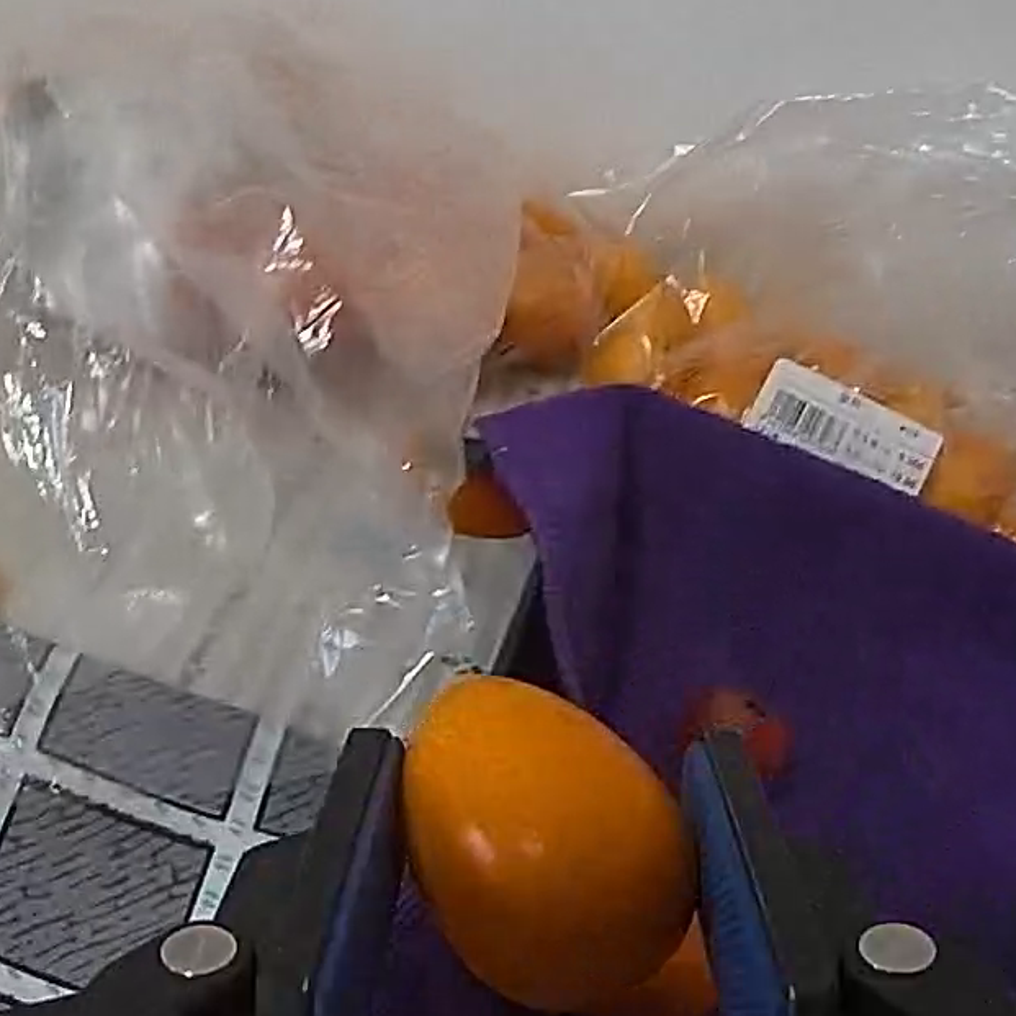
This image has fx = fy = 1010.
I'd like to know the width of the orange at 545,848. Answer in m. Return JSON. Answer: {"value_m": 0.028}
